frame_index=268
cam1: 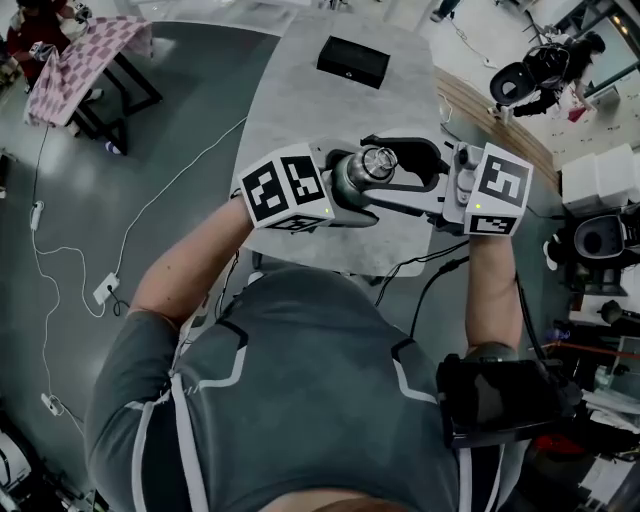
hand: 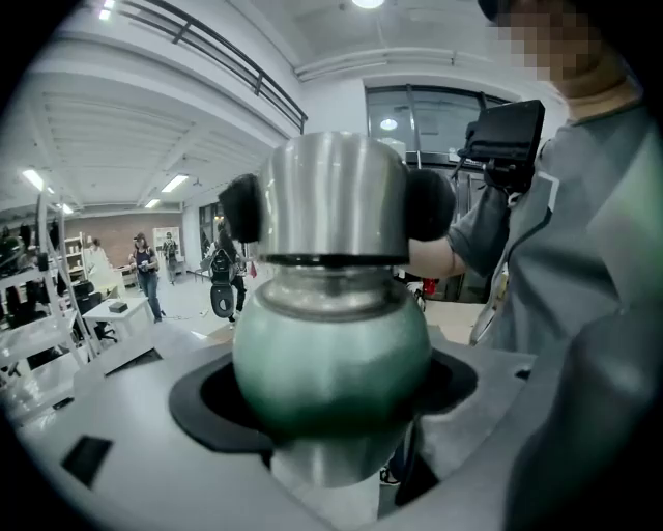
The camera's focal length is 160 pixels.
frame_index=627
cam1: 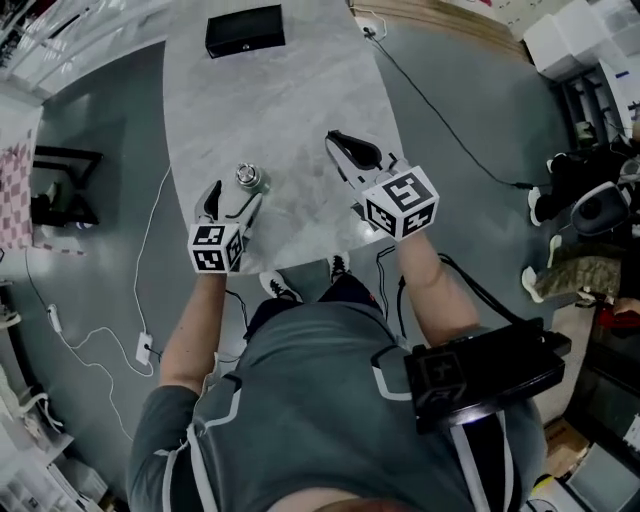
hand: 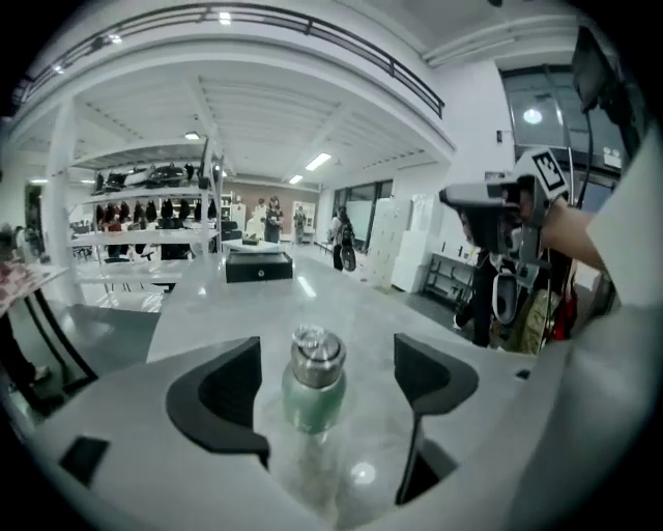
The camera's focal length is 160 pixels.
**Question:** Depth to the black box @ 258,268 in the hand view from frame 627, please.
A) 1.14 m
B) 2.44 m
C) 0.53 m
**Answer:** C)

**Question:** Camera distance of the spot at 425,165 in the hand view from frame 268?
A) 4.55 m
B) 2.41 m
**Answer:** B)

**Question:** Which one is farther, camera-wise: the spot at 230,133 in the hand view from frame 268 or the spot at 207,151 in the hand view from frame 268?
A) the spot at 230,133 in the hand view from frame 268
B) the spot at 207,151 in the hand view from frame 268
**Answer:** B)

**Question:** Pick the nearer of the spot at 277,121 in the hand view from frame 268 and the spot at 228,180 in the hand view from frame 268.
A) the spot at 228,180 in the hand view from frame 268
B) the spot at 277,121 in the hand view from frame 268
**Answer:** B)

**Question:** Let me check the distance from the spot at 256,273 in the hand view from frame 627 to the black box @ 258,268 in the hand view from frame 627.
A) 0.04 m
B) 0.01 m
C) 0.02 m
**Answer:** C)

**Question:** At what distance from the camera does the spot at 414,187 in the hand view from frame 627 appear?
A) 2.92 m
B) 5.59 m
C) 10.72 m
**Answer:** A)

